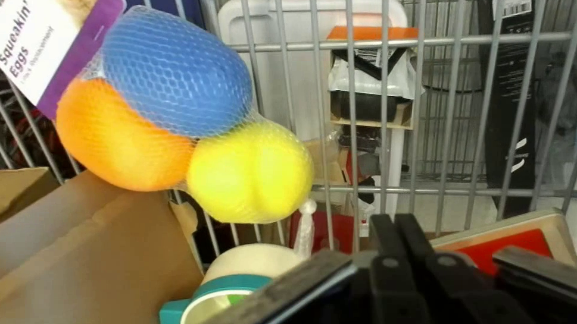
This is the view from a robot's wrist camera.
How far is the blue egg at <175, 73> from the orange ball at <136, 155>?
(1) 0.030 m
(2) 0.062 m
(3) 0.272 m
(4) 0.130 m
2
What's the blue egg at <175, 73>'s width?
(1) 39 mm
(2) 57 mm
2
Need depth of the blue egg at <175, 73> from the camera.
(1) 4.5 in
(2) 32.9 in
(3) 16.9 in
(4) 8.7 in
4
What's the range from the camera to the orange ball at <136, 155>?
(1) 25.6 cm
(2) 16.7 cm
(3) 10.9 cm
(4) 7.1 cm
1
